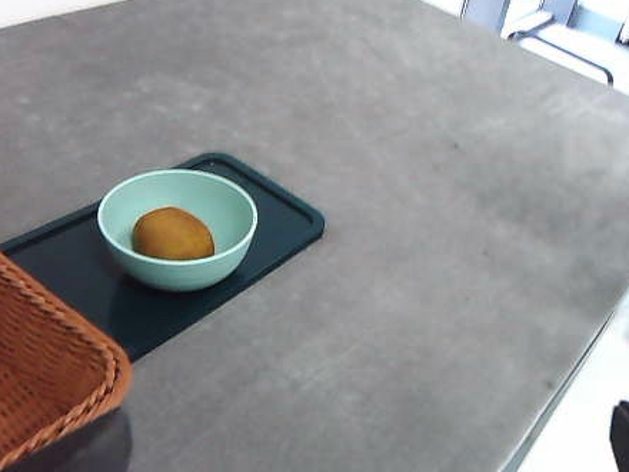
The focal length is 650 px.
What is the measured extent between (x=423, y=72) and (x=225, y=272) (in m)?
0.531

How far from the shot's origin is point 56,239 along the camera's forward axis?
57.6 cm

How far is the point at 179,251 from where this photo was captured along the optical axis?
1.705ft

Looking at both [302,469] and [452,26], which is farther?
[452,26]

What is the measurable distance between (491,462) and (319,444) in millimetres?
123

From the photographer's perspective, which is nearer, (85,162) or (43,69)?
(85,162)

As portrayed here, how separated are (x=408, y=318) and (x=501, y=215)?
0.669 ft

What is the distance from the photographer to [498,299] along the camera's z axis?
58.0 centimetres

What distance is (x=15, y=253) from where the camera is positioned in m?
0.556

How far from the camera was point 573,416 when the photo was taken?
0.486 m

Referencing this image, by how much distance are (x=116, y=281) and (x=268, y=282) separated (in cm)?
12.2

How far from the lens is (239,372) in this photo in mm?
487

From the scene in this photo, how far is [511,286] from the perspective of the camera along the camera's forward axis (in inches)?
23.50

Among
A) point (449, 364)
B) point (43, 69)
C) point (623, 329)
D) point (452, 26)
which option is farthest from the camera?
point (452, 26)

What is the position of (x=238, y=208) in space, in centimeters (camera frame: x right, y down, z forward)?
(-6.5, -2.4, 56.6)

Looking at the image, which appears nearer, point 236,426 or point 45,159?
point 236,426

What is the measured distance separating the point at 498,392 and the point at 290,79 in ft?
1.697

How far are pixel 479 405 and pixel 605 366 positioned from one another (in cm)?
13.1

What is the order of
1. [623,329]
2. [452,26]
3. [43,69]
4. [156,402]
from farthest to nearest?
[452,26] → [43,69] → [623,329] → [156,402]

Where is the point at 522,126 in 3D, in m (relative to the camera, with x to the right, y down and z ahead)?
(0.274, -0.145, 0.843)

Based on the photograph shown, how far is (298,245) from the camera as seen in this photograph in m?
0.600

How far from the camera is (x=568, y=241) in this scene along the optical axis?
66.3 centimetres

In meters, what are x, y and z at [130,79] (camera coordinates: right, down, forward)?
(-0.216, -0.185, 0.807)
